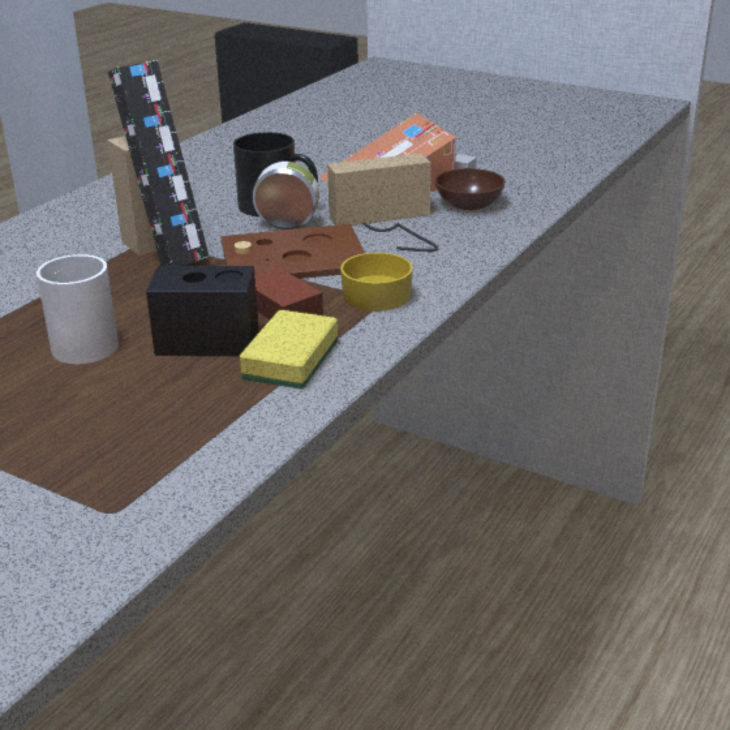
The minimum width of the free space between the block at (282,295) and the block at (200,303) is 22 millimetres.
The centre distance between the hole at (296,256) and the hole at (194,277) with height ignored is 220 millimetres.
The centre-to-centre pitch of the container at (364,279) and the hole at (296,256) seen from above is 137 millimetres.
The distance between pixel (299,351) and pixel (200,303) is 117 millimetres.
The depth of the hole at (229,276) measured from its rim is 3 millimetres.
